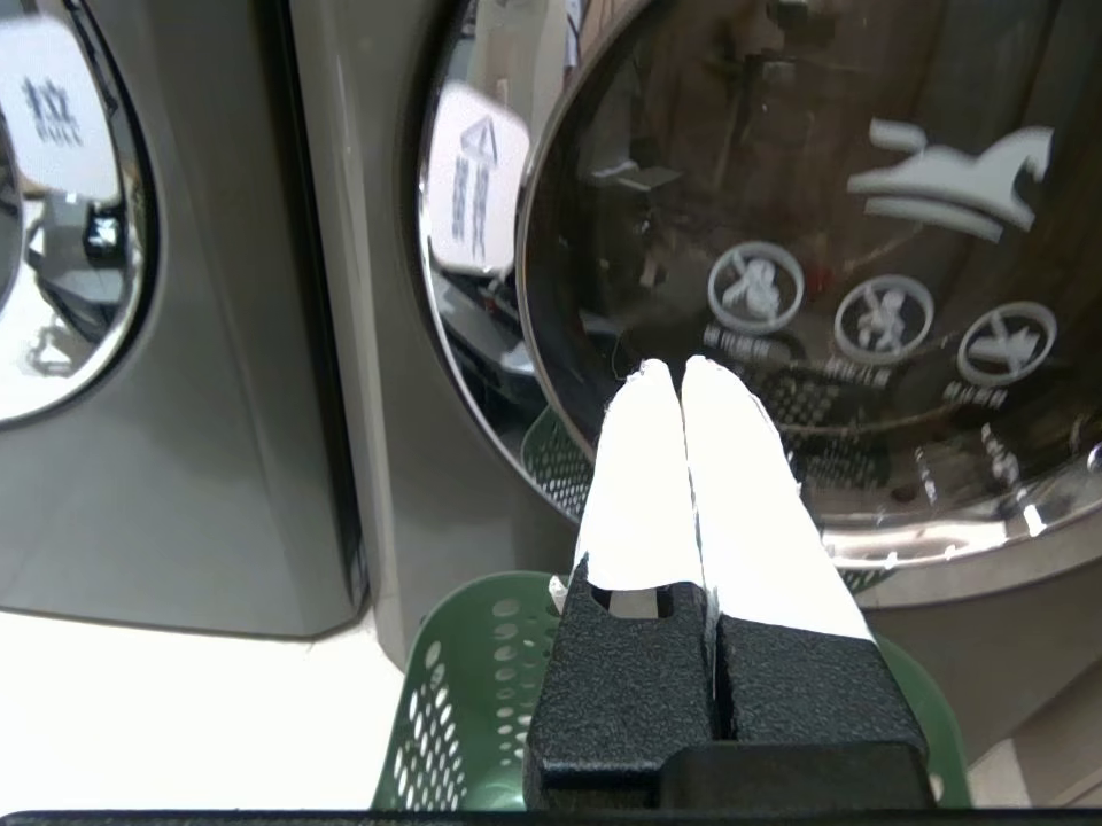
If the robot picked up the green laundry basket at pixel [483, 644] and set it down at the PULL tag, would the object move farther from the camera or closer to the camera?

closer

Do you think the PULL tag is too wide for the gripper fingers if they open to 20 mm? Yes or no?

yes

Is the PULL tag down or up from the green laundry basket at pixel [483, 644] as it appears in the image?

up

